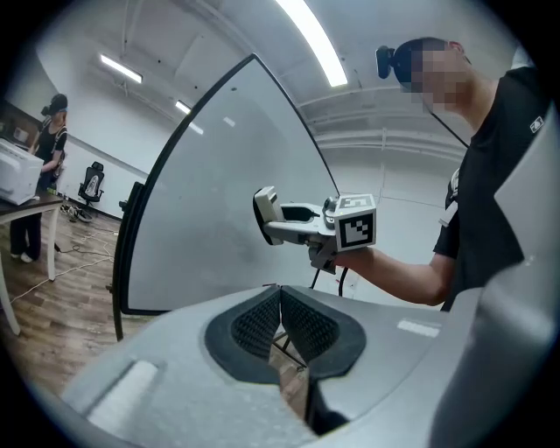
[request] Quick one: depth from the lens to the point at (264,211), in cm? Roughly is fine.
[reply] 24
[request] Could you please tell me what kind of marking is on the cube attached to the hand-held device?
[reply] Black-and-white square tag patterns
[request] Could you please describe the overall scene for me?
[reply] This is an indoor workspace with white walls, ceiling lights and a wood-look floor. A person on the right wearing dark headgear and a dark shirt holds up a hand-held device in front of a whiteboard. Another person stands by a table on the left, with an office chair in the background.
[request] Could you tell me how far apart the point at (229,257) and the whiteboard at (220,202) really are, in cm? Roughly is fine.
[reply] 20
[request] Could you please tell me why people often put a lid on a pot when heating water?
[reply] A lid keeps heat and steam in, so the water boils faster and uses less energy.
